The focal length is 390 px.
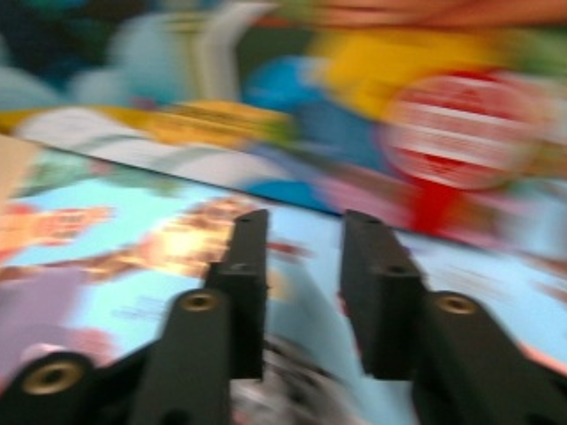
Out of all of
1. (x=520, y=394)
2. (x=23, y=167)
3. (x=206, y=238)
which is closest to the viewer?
(x=520, y=394)

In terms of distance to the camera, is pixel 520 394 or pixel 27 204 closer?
pixel 520 394

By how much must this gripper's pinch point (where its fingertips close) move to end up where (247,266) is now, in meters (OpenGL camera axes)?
(-0.011, -0.005, 0.034)

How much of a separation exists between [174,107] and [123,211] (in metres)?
0.056

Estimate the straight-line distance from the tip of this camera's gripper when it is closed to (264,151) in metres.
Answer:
0.077

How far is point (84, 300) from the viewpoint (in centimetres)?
15.2

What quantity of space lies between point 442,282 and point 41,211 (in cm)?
18.2

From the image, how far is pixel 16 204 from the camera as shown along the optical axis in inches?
7.18

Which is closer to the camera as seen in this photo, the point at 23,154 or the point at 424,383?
the point at 424,383

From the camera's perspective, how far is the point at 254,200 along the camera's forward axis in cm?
18.1

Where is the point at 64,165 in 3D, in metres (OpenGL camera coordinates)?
(-0.114, 0.025, -0.196)

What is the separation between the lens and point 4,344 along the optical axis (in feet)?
0.466

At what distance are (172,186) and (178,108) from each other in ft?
0.124

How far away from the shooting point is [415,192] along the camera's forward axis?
0.166 meters

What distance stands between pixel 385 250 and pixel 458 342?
0.029 meters

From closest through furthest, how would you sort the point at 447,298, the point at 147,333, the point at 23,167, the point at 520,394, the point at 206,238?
the point at 520,394
the point at 447,298
the point at 147,333
the point at 206,238
the point at 23,167

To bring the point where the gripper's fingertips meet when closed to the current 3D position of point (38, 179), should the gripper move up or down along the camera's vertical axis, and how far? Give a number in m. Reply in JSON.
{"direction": "up", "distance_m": 0.023}

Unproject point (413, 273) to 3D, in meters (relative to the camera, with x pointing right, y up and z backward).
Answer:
(0.026, -0.012, -0.079)

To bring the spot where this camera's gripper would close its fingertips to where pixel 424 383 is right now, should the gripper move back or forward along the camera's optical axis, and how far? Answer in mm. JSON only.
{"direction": "back", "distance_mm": 40}

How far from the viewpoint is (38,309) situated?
0.150 m

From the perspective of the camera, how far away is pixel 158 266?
16.0cm

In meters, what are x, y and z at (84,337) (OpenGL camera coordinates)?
(-0.076, -0.047, -0.142)

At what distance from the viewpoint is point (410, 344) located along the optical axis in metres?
0.080

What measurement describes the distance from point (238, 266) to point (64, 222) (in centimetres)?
13.5

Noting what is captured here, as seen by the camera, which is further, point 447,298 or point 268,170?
point 268,170

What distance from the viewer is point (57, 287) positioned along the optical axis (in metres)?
0.156
